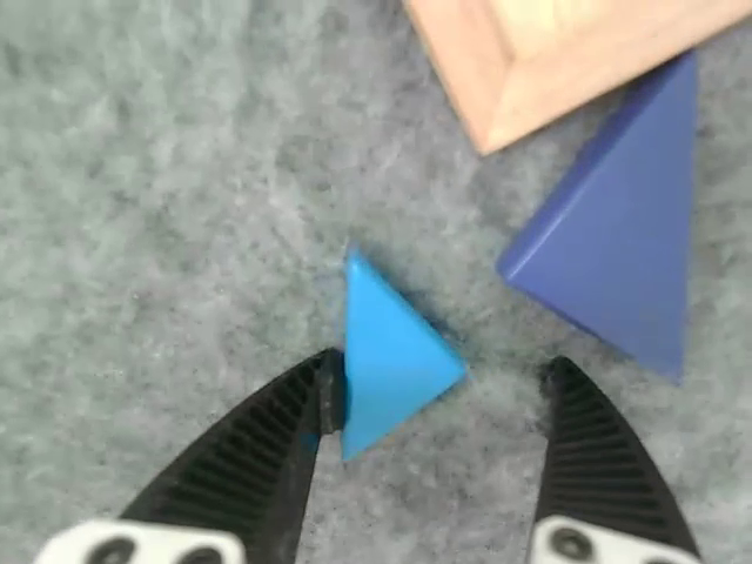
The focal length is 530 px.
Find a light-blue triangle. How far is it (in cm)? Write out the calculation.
Location: (388, 358)
Edges: (345, 354), (460, 356)
Apparent size = √((460 − 345)² + (356 − 354)²) = 115 px
True size ≈ 2.4 cm
Depth = focal length × true size ÷ apparent size = 530 × 2.4 ÷ 115 = 11.1 cm
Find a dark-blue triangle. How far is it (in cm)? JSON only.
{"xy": [623, 264], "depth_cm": 10.2}
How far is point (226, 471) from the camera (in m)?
0.088
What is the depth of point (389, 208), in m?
0.103
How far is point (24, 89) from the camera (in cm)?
9.1
